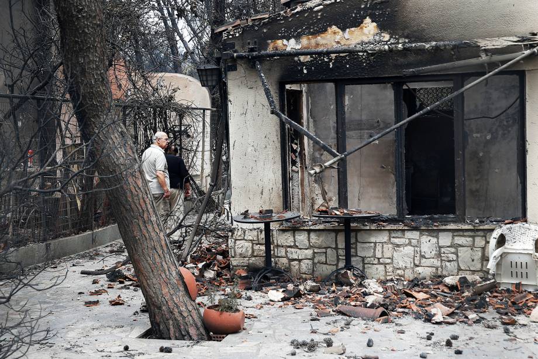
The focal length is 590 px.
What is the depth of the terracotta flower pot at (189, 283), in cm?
612.5
